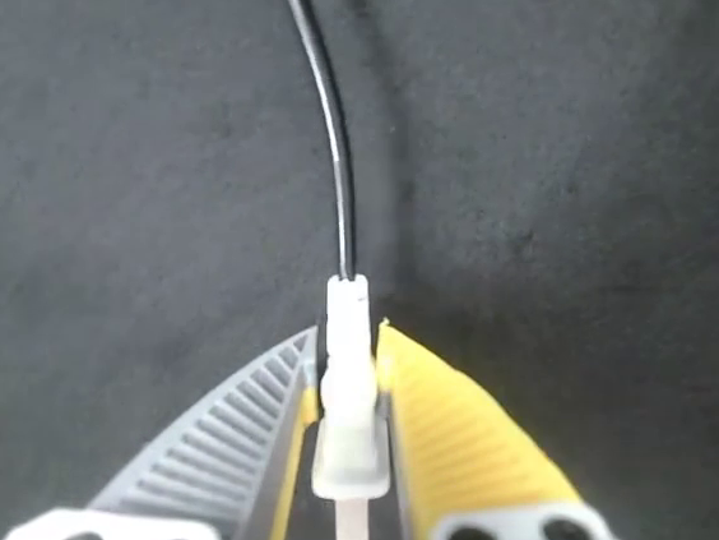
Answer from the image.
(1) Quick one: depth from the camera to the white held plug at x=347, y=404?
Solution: The depth of the white held plug at x=347, y=404 is 12 centimetres.
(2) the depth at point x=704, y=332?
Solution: Along the camera's viewing axis, point x=704, y=332 is 12 centimetres out.
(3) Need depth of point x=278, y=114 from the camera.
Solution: In this image, the depth of point x=278, y=114 is roughly 12 centimetres.
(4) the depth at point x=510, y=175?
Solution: Relative to the camera, point x=510, y=175 sits at a depth of 12 centimetres.
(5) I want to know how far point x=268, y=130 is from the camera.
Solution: Point x=268, y=130 has a depth from the camera of 12 centimetres.
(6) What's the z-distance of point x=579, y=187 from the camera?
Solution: Along the camera's viewing axis, point x=579, y=187 is 12 centimetres out.
